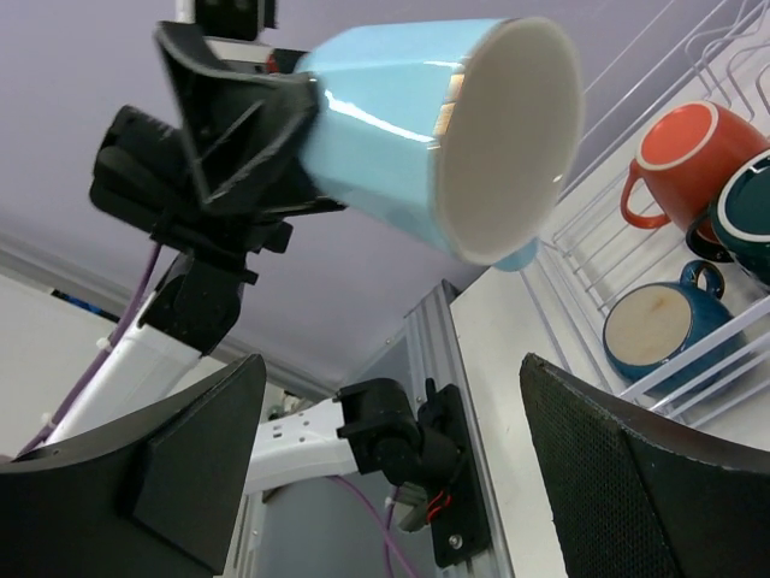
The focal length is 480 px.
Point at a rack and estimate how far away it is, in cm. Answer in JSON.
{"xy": [594, 258], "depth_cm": 51.2}
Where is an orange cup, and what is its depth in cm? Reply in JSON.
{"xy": [693, 149], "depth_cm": 31.1}
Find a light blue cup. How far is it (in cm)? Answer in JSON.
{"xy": [445, 135], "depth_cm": 13.9}
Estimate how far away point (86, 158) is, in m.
0.58
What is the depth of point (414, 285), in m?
0.74
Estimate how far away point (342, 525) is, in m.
0.64
